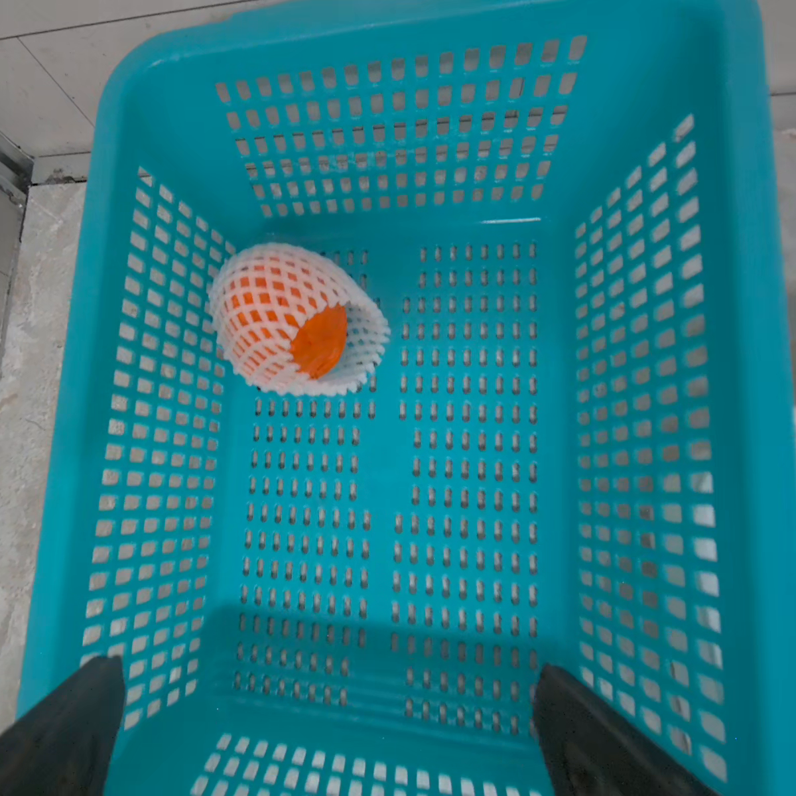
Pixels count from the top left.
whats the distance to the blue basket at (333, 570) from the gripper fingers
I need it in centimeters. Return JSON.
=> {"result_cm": 16.3}
